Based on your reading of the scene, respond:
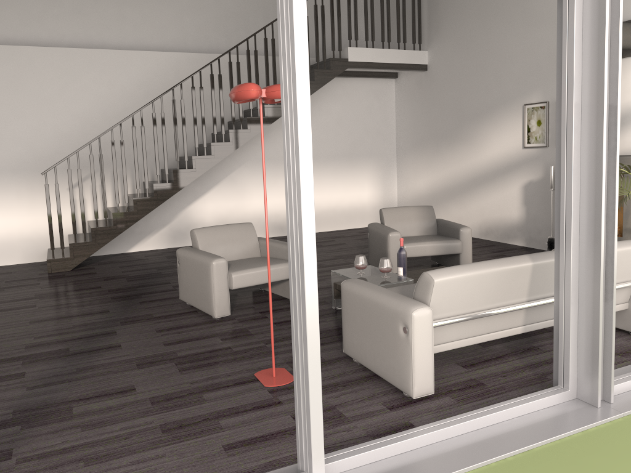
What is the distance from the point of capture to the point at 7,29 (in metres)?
8.23

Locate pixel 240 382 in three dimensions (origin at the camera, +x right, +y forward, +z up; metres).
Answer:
(-0.46, 3.37, -1.03)

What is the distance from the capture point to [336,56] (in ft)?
29.0

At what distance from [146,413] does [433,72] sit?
7.47m

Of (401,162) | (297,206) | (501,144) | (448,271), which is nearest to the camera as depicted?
(297,206)

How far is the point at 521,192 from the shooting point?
24.5 ft

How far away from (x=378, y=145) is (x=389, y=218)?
3877 millimetres

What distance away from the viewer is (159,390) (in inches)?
130

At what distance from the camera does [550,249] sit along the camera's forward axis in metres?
6.49

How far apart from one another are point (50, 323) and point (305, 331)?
3523 millimetres

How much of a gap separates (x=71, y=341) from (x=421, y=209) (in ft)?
13.1

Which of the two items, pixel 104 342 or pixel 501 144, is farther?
pixel 501 144

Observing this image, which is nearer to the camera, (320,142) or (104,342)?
(104,342)

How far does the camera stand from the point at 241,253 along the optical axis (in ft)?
17.6

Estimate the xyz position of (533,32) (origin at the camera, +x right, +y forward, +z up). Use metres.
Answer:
(2.82, 7.07, 2.36)

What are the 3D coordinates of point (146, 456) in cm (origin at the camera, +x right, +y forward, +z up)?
(-79, 257, -113)

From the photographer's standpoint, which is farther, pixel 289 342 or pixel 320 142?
pixel 320 142

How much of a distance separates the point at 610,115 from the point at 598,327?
3.52 ft

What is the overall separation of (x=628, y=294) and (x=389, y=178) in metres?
6.49

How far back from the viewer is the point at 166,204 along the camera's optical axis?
8.47 m

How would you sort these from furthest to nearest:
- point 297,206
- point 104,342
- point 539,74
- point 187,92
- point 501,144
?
point 187,92
point 501,144
point 539,74
point 104,342
point 297,206

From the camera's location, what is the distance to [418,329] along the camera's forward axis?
294 centimetres

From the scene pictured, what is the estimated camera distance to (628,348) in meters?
3.67
